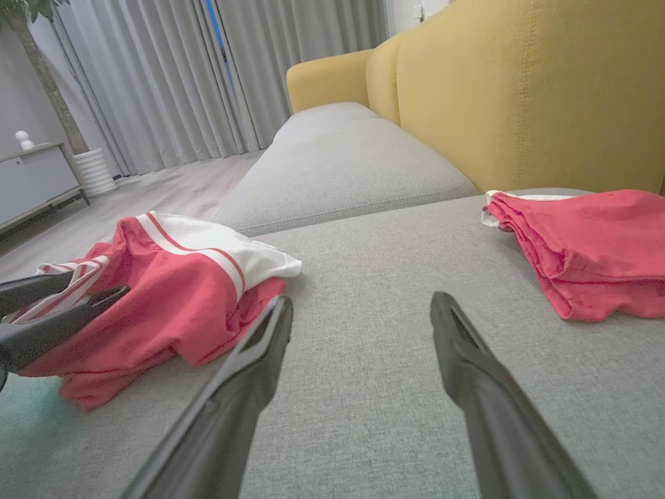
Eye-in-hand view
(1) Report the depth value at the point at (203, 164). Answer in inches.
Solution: 138.0 in
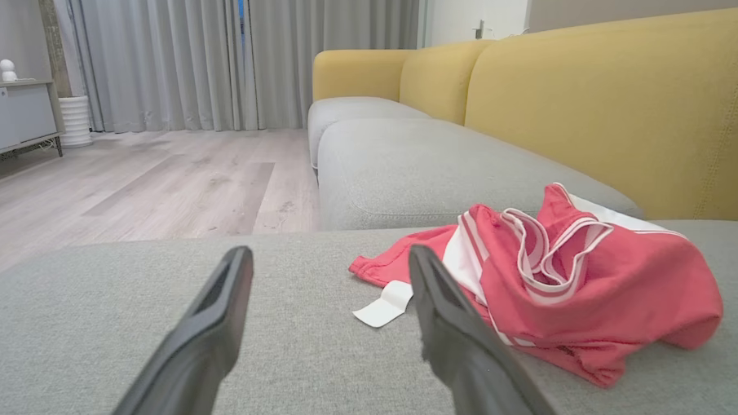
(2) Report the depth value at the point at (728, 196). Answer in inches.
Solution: 27.7 in
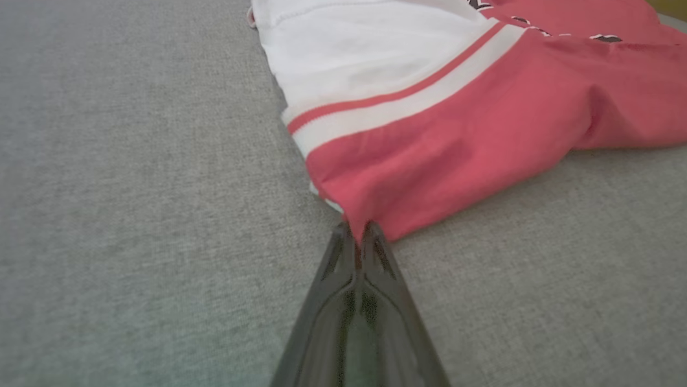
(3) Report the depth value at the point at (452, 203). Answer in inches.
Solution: 4.3 in
